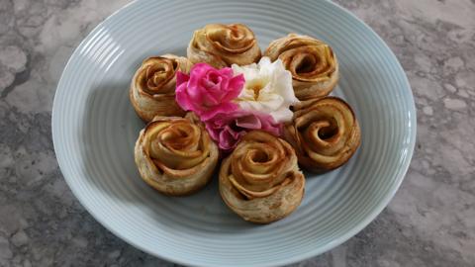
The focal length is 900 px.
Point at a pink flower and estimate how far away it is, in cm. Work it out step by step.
Location: (238, 127)
Opposite edges: (208, 132), (281, 124)
Span in the image = √((281 - 208)² + (132 - 124)²) = 73 px
True span ≈ 5.7 cm
Distance from the camera = focal length · true span / span in the image = 900 · 5.7 / 73 = 70.3 cm
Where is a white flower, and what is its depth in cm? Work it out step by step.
Location: (267, 89)
Opposite edges: (236, 64), (291, 119)
Span in the image = √((291 - 236)² + (119 - 64)²) = 78 px
True span ≈ 6.0 cm
Distance from the camera = focal length · true span / span in the image = 900 · 6.0 / 78 = 69.2 cm
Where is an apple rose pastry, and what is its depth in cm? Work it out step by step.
Location: (261, 178)
Opposite edges: (256, 131), (266, 222)
Span in the image = √((266 - 256)² + (222 - 131)²) = 92 px
True span ≈ 6.8 cm
Distance from the camera = focal length · true span / span in the image = 900 · 6.8 / 92 = 66.5 cm
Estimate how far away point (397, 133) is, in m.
0.714
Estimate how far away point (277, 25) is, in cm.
79.3
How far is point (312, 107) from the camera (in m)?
0.703
